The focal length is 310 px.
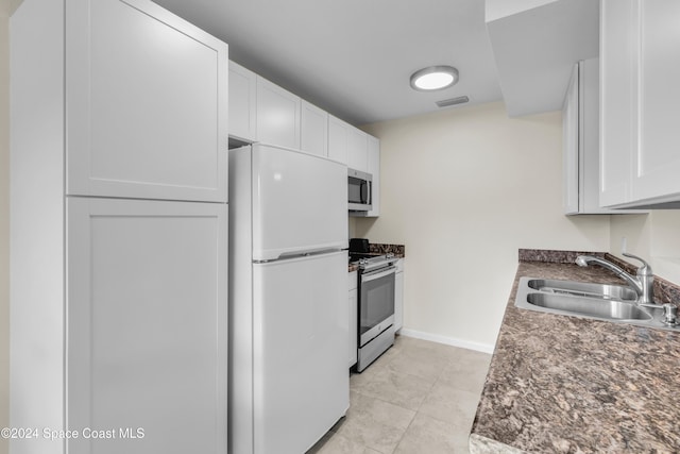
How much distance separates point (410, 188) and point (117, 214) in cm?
287

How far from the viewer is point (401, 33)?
190 cm

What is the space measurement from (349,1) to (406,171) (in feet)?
6.76

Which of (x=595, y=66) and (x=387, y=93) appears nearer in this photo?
(x=595, y=66)

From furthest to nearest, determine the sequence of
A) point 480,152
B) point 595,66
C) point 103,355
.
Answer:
point 480,152
point 595,66
point 103,355

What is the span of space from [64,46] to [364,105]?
2491 mm

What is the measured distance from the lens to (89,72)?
1001mm

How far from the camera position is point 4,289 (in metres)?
1.30

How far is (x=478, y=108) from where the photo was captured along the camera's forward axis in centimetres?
305

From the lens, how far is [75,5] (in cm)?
96

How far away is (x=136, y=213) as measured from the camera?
1.11m

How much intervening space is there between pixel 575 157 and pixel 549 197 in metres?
0.89

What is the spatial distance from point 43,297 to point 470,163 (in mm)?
3216

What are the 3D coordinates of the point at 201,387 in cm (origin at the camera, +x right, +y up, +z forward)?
(-59, -68, 131)

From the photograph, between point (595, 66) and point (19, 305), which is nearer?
point (19, 305)

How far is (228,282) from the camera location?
156cm

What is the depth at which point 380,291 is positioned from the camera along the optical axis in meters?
2.95

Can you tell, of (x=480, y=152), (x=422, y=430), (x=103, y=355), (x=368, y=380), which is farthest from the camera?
(x=480, y=152)

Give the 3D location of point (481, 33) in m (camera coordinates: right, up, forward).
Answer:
(0.86, 1.18, 1.89)

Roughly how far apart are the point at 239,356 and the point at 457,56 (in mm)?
2336

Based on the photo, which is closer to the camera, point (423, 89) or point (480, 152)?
point (423, 89)

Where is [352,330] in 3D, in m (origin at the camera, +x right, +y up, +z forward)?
(0.10, -0.86, 2.59)

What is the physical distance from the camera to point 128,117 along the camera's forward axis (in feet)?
3.59
